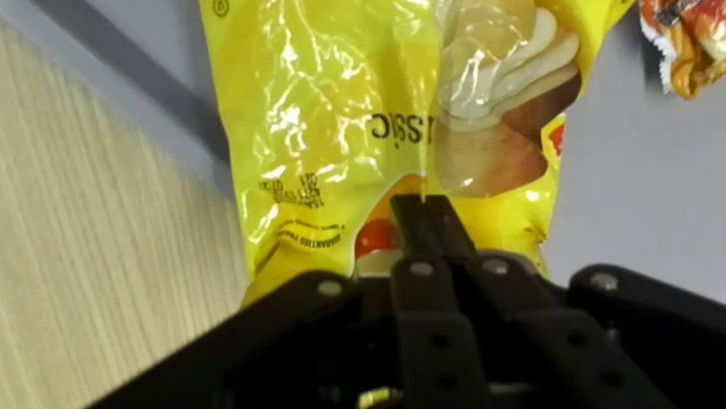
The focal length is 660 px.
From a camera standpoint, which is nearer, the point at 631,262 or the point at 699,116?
the point at 699,116

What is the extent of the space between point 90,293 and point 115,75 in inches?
3.79

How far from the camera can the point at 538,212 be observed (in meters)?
0.177

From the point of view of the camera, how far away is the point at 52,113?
0.235 m

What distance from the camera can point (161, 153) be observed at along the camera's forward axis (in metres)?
0.248

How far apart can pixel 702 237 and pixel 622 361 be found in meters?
0.241

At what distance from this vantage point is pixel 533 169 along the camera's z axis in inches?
6.85

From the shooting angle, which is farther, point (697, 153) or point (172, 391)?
point (697, 153)

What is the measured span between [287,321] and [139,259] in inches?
6.70

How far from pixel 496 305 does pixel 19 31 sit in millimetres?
180

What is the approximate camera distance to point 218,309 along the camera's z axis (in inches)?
10.91

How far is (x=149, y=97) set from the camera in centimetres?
22.4

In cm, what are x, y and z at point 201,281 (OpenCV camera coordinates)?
(-6.7, 3.2, 27.1)

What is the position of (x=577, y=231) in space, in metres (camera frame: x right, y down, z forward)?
(0.091, 0.011, 0.294)

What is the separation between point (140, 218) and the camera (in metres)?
0.256

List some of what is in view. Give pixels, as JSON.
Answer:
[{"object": "yellow potato chip bag", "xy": [332, 77]}]

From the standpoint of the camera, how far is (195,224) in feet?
0.858

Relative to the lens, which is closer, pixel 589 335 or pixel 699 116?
pixel 589 335
